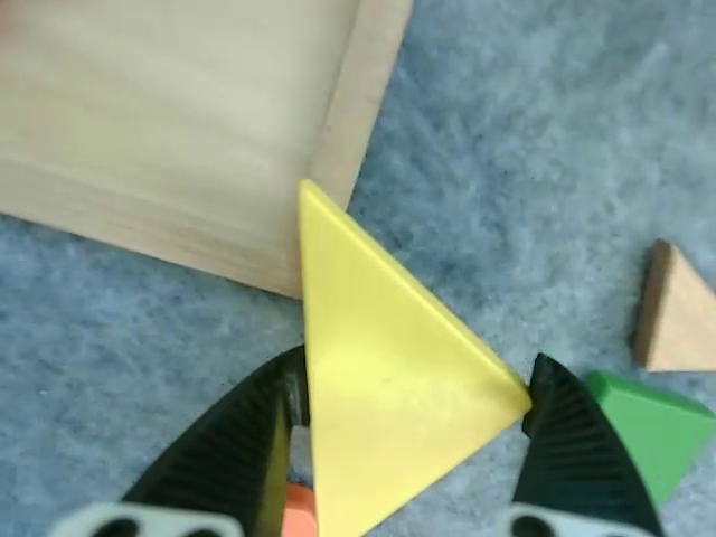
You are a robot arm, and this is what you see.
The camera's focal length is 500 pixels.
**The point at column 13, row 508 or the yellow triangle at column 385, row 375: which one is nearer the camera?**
The yellow triangle at column 385, row 375, I think.

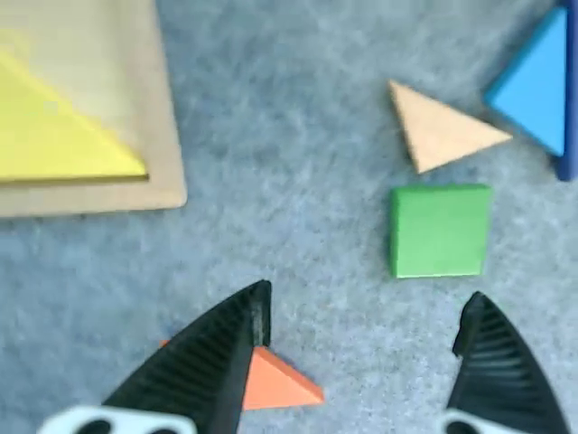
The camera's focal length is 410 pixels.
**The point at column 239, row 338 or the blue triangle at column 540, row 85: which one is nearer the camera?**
The point at column 239, row 338, I think.

